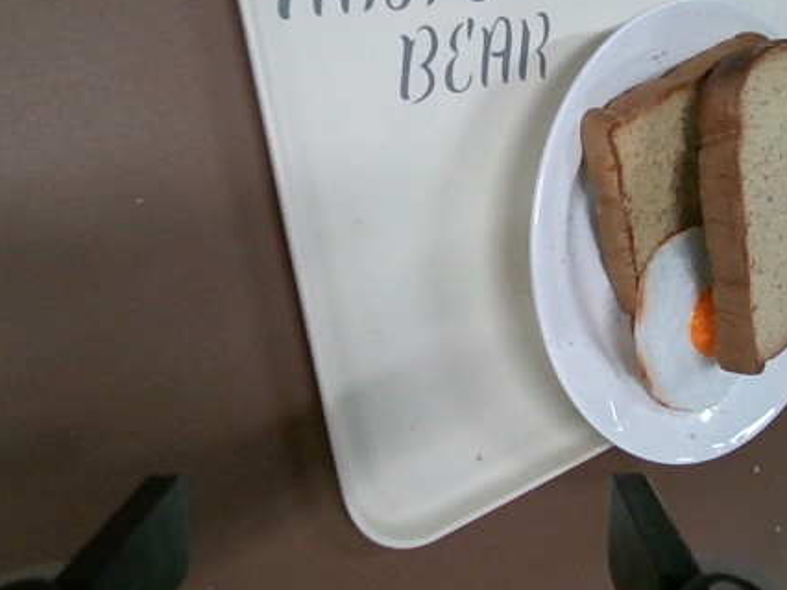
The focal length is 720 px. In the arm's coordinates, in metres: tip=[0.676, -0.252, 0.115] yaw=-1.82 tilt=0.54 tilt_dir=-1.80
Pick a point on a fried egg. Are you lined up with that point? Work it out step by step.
Fried egg: pixel (678, 337)
Where the gripper would land: (255, 368)
Offset right in the image ≈ 0.188 m
Offset up in the image ≈ -0.010 m, after correcting for the viewing angle (in raw pixels, the point is above the landing spot)
Image right, in the arm's axes = (cos(yaw), sin(yaw)) = (cos(-1.82), sin(-1.82)) = (-0.247, -0.969)
Image up, in the arm's axes = (-sin(yaw), cos(yaw)) = (0.969, -0.247)
Move = offset right * image right + offset up * image up = 0.188 * (-0.247, -0.969) + (-0.010) * (0.969, -0.247) = (-0.056, -0.180) m
Target = tip + move = (0.676, -0.252) + (-0.056, -0.180) = (0.620, -0.432) m
Length of the move = sqrt((-0.056)^2 + (-0.180)^2) = 0.189 m
Lined up (within 0.02 m)? 0.189 >= 0.02, so no
